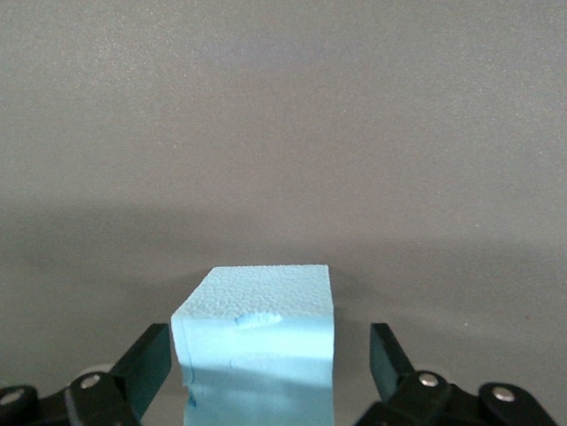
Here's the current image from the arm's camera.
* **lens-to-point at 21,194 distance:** 6.7 inches
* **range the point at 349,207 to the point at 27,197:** 6.4 inches
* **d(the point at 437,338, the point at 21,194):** 8.9 inches
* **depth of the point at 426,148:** 6.4 inches
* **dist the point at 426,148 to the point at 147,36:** 5.5 inches
